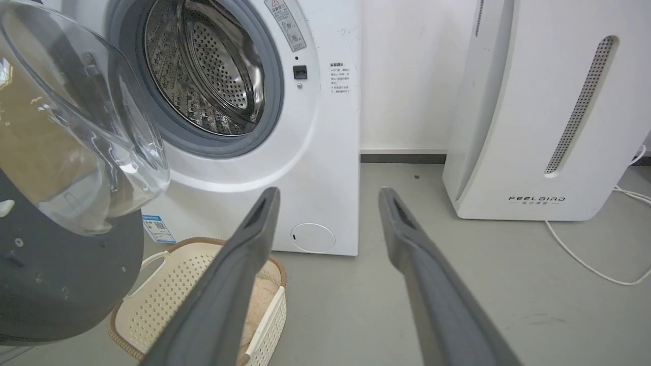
Can you see whether the spot at column 209, row 46 or the laundry basket is farther from the camera?
=> spot at column 209, row 46
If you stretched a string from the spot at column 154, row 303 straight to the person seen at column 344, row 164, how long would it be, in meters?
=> Not in the image
